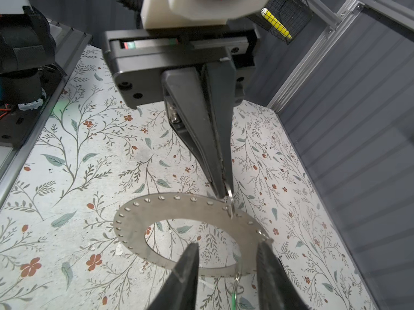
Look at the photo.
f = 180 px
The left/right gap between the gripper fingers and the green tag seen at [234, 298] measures 11mm to the right.
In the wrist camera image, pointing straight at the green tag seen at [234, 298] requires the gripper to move down.
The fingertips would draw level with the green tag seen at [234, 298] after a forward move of 100mm.
